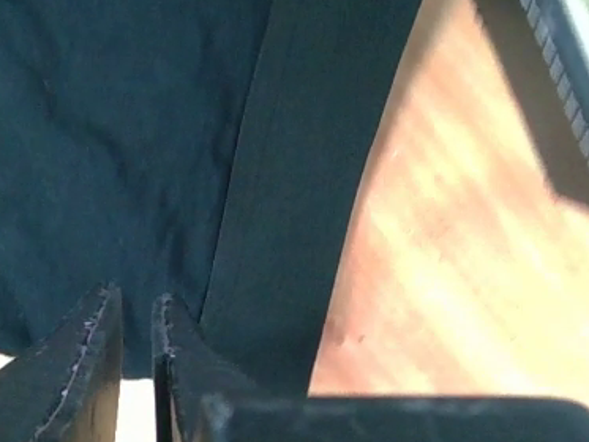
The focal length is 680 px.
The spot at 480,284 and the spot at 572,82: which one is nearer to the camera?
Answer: the spot at 572,82
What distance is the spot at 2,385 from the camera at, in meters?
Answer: 0.085 meters
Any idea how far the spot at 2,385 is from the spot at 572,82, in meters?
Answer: 0.139 meters
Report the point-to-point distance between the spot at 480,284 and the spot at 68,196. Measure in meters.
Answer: 0.131 meters
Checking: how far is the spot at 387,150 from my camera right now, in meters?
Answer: 0.215 meters
